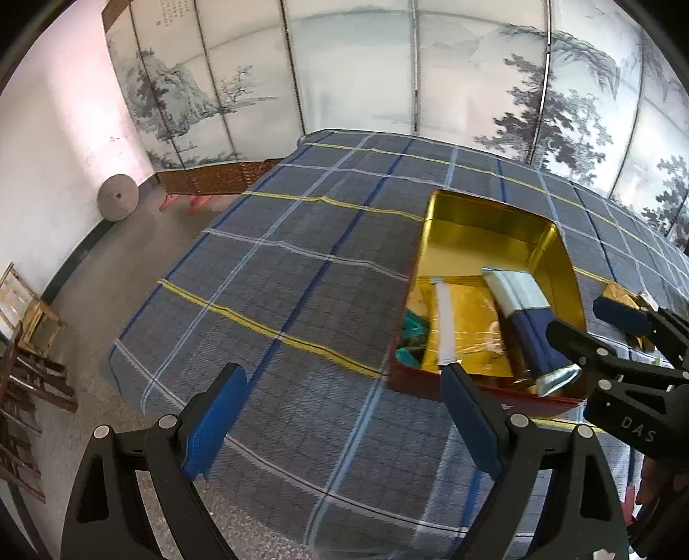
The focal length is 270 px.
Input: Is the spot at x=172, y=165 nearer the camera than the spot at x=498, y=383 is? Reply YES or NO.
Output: NO
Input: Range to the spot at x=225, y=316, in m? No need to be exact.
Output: 0.26 m
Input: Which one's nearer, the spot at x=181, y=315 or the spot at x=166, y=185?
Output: the spot at x=181, y=315
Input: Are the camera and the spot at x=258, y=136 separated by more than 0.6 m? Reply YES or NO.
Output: YES
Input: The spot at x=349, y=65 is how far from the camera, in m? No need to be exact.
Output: 0.75 m
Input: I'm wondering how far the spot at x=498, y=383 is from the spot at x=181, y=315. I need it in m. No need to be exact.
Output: 0.32 m
